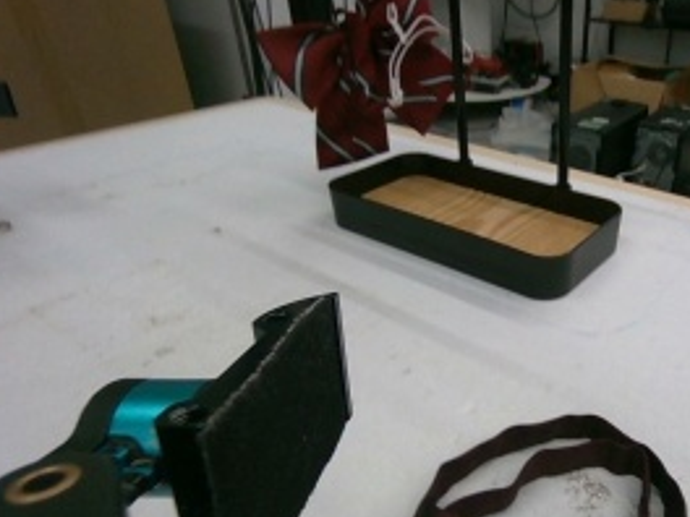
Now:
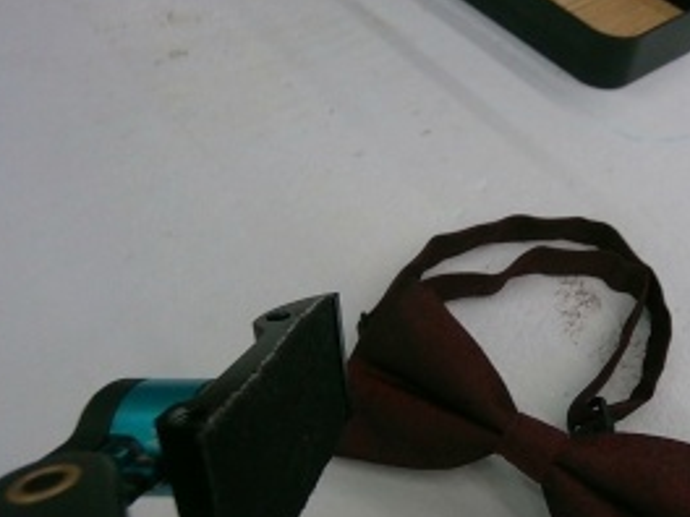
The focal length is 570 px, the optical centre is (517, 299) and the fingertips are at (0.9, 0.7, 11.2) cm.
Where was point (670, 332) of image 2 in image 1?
[683, 502]
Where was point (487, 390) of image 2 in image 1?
out of view
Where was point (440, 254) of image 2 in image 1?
[449, 480]
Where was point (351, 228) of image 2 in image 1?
[358, 476]
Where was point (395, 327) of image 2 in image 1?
out of view
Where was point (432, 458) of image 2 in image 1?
out of view
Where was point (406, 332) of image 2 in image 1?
out of view
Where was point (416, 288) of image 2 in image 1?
[441, 516]
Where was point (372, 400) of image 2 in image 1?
out of view
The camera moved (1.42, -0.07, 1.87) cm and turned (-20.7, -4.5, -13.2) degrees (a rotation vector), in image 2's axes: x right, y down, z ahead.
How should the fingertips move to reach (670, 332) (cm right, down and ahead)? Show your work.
Match in image 1: (683, 502)
Lens distortion: small
With the camera's turn undone = (683, 502) rotated by (20.7, 4.5, 13.2) degrees = (694, 327)
Parallax in x = 694 - 670 = 24 px
Pixels from centre = 694 - 517 = 177 px
Depth = (focal length × move right - pixels from centre × move ahead) / parallax = (570 × 1.42 - 177 × 1.87) / 24 = (809.4 - 330.99) / 24 = 478.41 / 24 = 19.9 cm
Right of the camera = (x - centre x) × depth / focal length = (670 - 517) × 19.9 / 570 = 5.3 cm
Down from the camera = (y - centre y) × depth / focal length = (332 - 299) × 19.9 / 570 = 1.2 cm
Offset = (right, down, depth) - fingertips = (5.3, 1.2, 19.9) - (0.9, 0.7, 11.2) = (4.4, 0.5, 8.7) cm
Would closing now pinch that exact spot? no
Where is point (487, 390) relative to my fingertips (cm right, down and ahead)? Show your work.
Match in image 1: out of view, so can't triangulate
Estimated depth ≈ 15.9 cm
Right of the camera = (x - centre x) × depth / focal length = (487 - 517) × 15.9 / 570 = -0.8 cm
Down from the camera = (y - centre y) × depth / focal length = (390 - 299) × 15.9 / 570 = 2.5 cm
Offset = (right, down, depth) - fingertips = (-0.8, 2.5, 15.9) - (0.9, 0.7, 11.2) = (-1.7, 1.8, 4.7) cm
Would closing now pinch that exact spot? no
